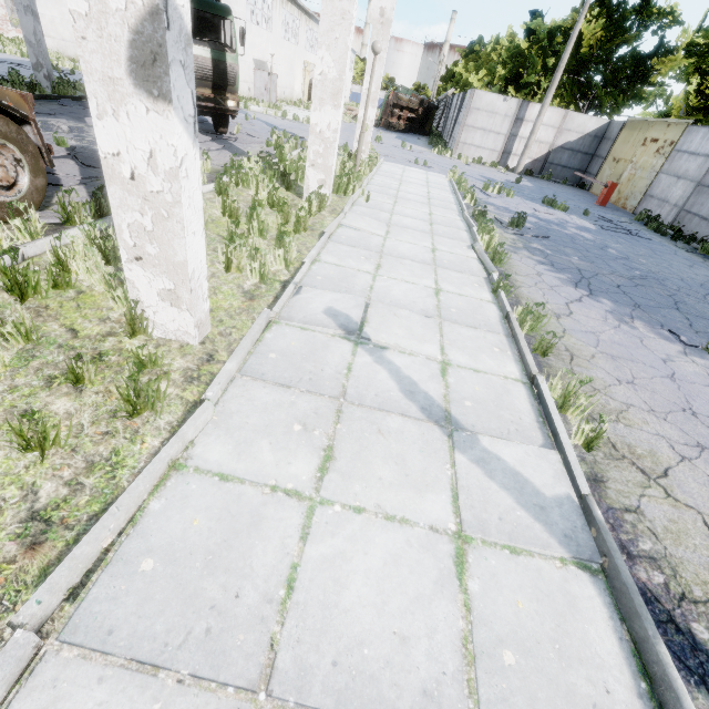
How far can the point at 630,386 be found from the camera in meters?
4.36

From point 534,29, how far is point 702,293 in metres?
21.7

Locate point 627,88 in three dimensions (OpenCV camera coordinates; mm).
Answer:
(15803, -15419, 20516)

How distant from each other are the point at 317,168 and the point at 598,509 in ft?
26.0

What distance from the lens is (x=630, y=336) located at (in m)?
5.57

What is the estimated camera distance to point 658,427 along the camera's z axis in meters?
3.79

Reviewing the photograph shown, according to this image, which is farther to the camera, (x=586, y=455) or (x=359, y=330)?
(x=359, y=330)

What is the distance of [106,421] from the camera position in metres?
2.59

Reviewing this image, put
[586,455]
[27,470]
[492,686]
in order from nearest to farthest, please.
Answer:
[492,686]
[27,470]
[586,455]

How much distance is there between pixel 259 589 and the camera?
1.93 meters

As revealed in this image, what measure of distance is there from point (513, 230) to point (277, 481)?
9861 mm

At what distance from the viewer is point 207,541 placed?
2.07 m

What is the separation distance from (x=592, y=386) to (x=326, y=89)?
7178mm

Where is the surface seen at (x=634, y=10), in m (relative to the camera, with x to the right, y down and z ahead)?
(16.72, -20.56, 21.19)

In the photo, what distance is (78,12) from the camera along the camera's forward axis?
211 cm

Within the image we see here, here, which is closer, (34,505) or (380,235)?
(34,505)

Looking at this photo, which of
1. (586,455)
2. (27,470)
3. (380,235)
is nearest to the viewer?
(27,470)

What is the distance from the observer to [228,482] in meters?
2.39

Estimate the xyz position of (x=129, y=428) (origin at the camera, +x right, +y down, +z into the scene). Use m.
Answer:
(-1.64, 0.54, 2.58)

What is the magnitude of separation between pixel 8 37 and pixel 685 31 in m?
52.1

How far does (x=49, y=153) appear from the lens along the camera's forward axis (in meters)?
4.95

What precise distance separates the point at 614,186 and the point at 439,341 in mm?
18905

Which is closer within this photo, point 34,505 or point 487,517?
point 34,505
